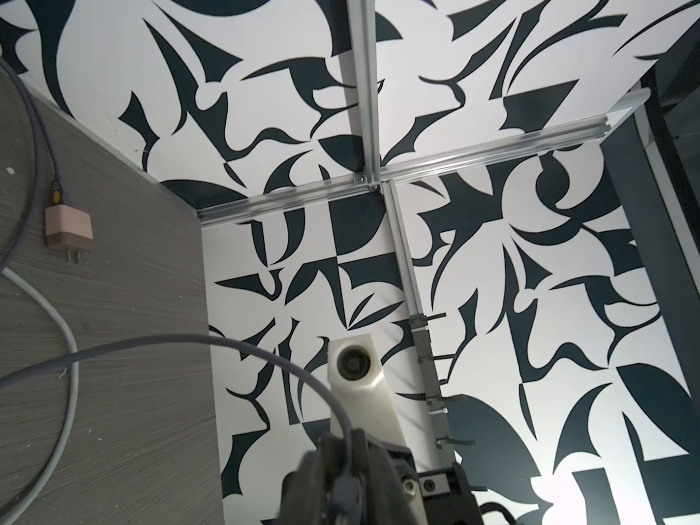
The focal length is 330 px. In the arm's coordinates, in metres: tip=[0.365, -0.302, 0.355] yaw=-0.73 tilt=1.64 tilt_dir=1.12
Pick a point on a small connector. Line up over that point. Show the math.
Small connector: at (69, 234)
Where the gripper would land: (339, 470)
Offset right in the image ≈ -0.124 m
Offset up in the image ≈ 0.304 m
Image right, in the arm's axes = (cos(yaw), sin(yaw)) = (cos(-0.73), sin(-0.73)) = (0.745, -0.667)
Image up, in the arm's axes = (-sin(yaw), cos(yaw)) = (0.667, 0.745)
Move = offset right * image right + offset up * image up = -0.124 * (0.745, -0.667) + 0.304 * (0.667, 0.745) = (0.110, 0.309) m
Target = tip + move = (0.365, -0.302) + (0.110, 0.309) = (0.475, 0.007) m
Length of the move = sqrt(0.110^2 + 0.309^2) = 0.328 m
Lined up before moving (within 0.02 m)? 0.328 >= 0.02, so no
